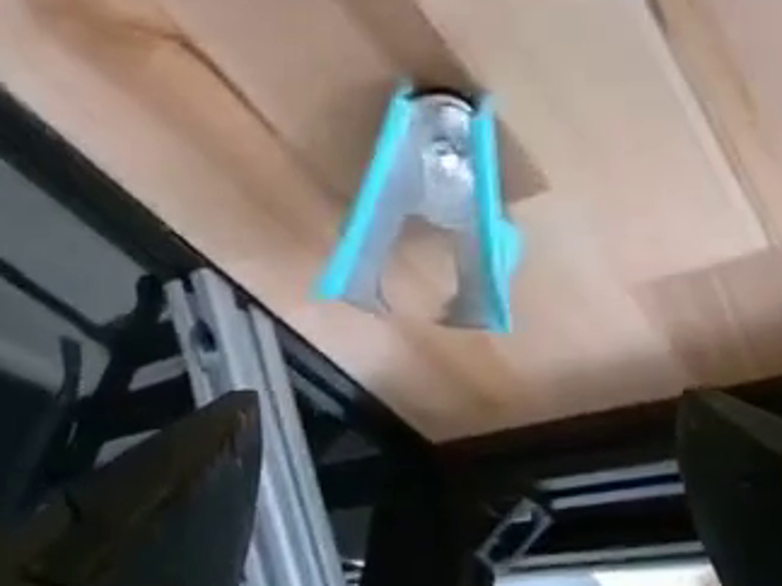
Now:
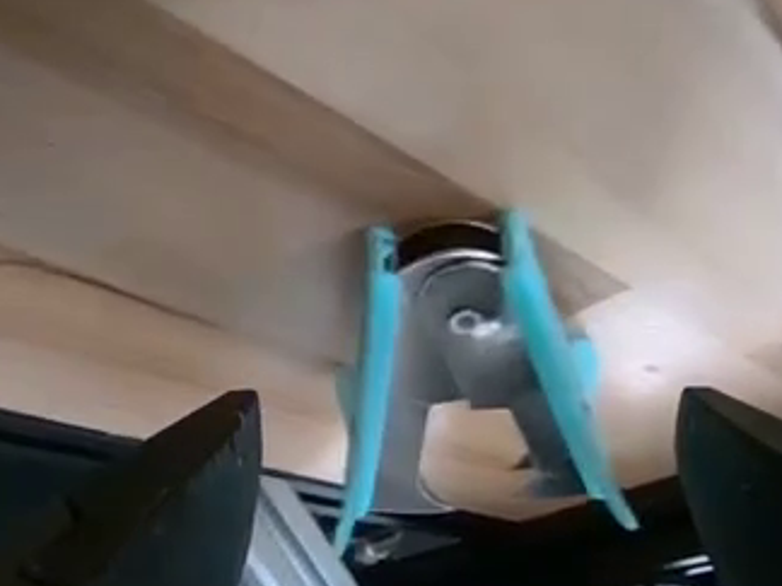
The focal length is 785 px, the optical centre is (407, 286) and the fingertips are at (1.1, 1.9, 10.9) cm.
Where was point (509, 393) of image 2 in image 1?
[455, 223]
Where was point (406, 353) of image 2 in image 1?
[396, 173]
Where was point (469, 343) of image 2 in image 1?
[438, 174]
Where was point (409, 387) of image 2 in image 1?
[392, 203]
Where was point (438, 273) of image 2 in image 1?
[430, 108]
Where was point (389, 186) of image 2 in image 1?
[418, 49]
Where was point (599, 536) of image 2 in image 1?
[490, 459]
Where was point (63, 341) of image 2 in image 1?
[178, 120]
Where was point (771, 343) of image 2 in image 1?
[643, 280]
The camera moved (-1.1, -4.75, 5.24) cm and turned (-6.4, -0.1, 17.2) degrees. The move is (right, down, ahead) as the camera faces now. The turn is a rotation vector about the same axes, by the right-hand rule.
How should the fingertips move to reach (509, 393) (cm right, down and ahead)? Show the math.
Same point in image 1: (455, 223)
Lens distortion: small
Corrected for the turn = (455, 223) rotated by (6.4, 0.1, -17.2) degrees = (423, 123)
Disparity in y = 123 - 393 = -270 px
Pixels from centre = 123 - 286 = -163 px
Depth = (focal length * move down - pixels from centre * move ahead) / disparity = (785 * (-4.75) - (-163) * 5.24) / (-270) = (-3728.75 - (-854.12)) / (-270) = -2874.63 / (-270) = 10.6 cm
Right of the camera = (x - centre x) * depth / focal length = (509 - 407) * 10.6 / 785 = 1.4 cm
Down from the camera = (y - centre y) * depth / focal length = (393 - 286) * 10.6 / 785 = 1.4 cm
From the fingertips = (right, down, depth) - fingertips = (1.4, 1.4, 10.6) - (1.1, 1.9, 10.9) = (0.3, -0.5, -0.3) cm
Is that point where the fingertips would close? yes
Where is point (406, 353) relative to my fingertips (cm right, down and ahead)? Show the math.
Same point in image 1: (396, 173)
Lens distortion: small
Corrected for the turn = (396, 173) rotated by (6.4, 0.1, -17.2) degrees = (350, 91)
Disparity in y = 91 - 353 = -262 px
Pixels from centre = 91 - 286 = -195 px
Depth = (focal length * move down - pixels from centre * move ahead) / disparity = (785 * (-4.75) - (-195) * 5.24) / (-262) = (-3728.75 - (-1021.8)) / (-262) = -2706.95 / (-262) = 10.3 cm
Right of the camera = (x - centre x) * depth / focal length = (406 - 407) * 10.3 / 785 = 0.0 cm
Down from the camera = (y - centre y) * depth / focal length = (353 - 286) * 10.3 / 785 = 0.9 cm
From the fingertips = (right, down, depth) - fingertips = (0.0, 0.9, 10.3) - (1.1, 1.9, 10.9) = (-1.1, -1.0, -0.6) cm
Is that point where the fingertips would close? maybe
